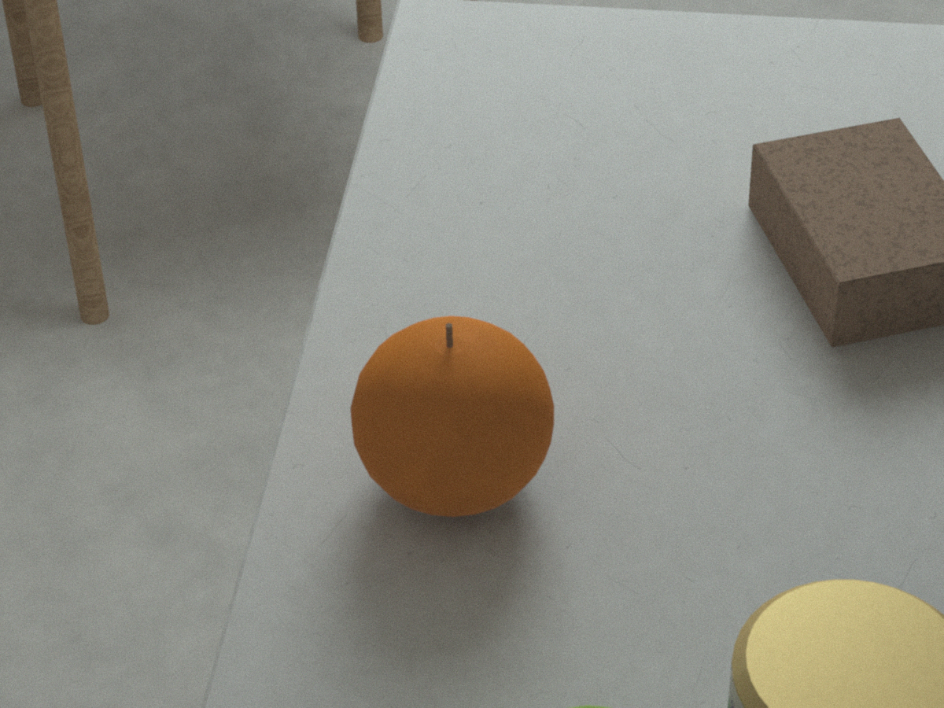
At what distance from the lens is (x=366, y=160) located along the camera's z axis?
106.5 centimetres

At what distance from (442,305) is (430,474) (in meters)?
0.152

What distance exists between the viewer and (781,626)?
0.699 m

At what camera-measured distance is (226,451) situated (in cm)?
207.1

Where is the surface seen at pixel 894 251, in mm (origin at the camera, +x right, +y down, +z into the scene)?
(175, -43, 950)

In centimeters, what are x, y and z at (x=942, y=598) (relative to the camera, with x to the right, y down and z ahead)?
(17.5, 9.1, 85.3)

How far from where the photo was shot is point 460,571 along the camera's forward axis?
2.850 feet

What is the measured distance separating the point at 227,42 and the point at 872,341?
1.699 m

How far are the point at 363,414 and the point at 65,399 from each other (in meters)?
1.312

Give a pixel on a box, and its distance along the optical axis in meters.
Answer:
(855, 227), 0.962 meters

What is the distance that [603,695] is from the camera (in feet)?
2.697

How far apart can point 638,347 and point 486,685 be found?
0.194m

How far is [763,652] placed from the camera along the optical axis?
69.1cm

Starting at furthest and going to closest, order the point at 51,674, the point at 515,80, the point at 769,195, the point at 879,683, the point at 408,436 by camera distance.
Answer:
1. the point at 51,674
2. the point at 515,80
3. the point at 769,195
4. the point at 408,436
5. the point at 879,683

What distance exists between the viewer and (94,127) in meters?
2.450

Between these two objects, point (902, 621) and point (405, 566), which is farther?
point (405, 566)

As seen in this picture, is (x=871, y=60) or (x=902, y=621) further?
(x=871, y=60)

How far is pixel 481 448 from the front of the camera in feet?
2.771
